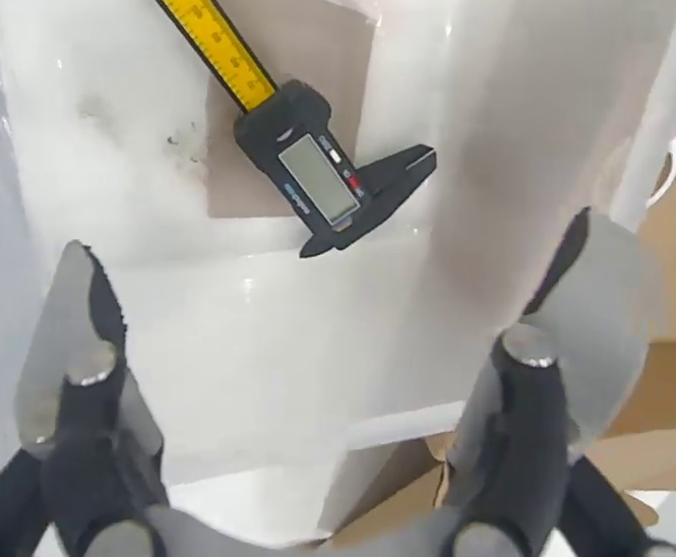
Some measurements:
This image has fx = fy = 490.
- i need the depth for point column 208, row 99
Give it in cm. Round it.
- About 17 cm
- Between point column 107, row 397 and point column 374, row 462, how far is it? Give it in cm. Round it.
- About 30 cm
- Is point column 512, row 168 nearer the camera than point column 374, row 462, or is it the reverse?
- Point column 512, row 168
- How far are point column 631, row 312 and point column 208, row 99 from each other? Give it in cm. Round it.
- About 15 cm
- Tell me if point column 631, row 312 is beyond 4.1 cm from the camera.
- Yes
